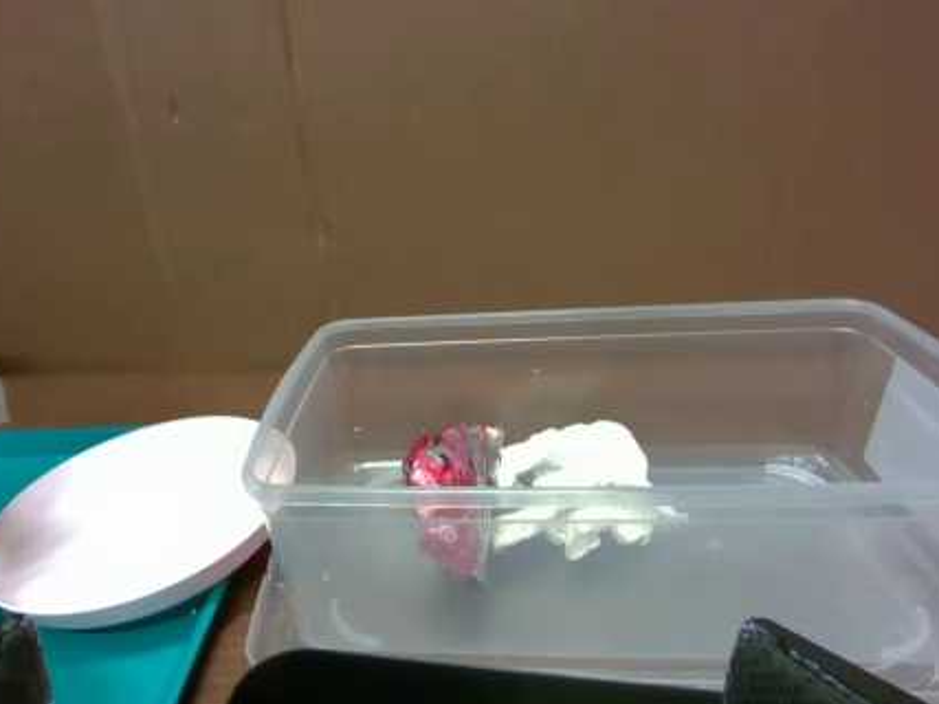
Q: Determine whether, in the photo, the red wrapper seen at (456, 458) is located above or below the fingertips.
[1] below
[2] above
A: [2]
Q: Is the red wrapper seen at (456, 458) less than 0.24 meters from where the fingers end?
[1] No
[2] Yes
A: [1]
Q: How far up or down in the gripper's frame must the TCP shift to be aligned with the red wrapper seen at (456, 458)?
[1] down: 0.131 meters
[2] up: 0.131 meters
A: [1]
